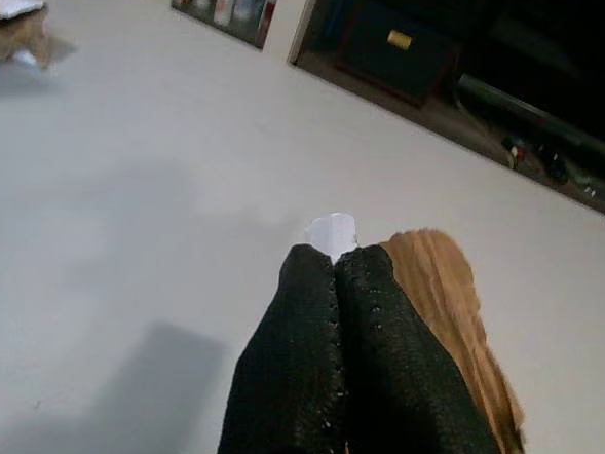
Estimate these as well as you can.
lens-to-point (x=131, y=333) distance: 18.3cm
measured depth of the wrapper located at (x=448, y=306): 12.4cm
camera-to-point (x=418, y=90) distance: 91.9cm
